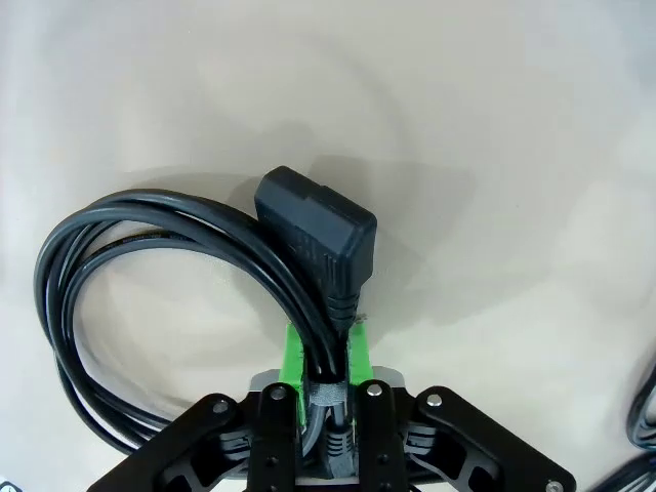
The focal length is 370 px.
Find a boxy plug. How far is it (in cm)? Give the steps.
Location: (318, 220)
Opposite edges: (281, 167), (363, 284)
Span in pixels = √((363 - 281)² + (284 - 167)²) = 143 px
Physical span ≈ 4.5 cm
Depth = focal length · physical span / span in pixels = 370 · 4.5 / 143 = 11.6 cm
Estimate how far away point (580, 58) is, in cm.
10.6
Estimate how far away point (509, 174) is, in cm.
12.6
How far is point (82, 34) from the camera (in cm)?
10.5
